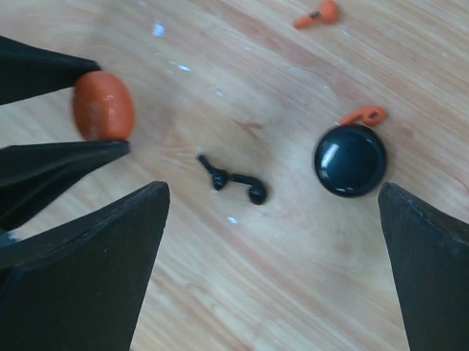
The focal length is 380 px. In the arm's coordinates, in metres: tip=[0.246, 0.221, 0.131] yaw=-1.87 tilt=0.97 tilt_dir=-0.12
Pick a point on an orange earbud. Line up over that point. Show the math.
Orange earbud: at (326, 13)
Where the gripper would land: (319, 185)
Offset right in the picture ≈ 0.006 m
Offset up in the picture ≈ 0.118 m
Picture right, in the arm's axes = (cos(yaw), sin(yaw)) = (cos(-1.87), sin(-1.87)) = (-0.295, -0.956)
Picture up, in the arm's axes = (-sin(yaw), cos(yaw)) = (0.956, -0.295)
Move = offset right × picture right + offset up × picture up = 0.006 × (-0.295, -0.956) + 0.118 × (0.956, -0.295) = (0.111, -0.041) m
Target = tip + move = (0.246, 0.221) + (0.111, -0.041) = (0.357, 0.180) m
Distance to move = √(0.111² + (-0.041)²) = 0.118 m
Lined up before the move (within 0.02 m)? 0.118 ≥ 0.02, so no
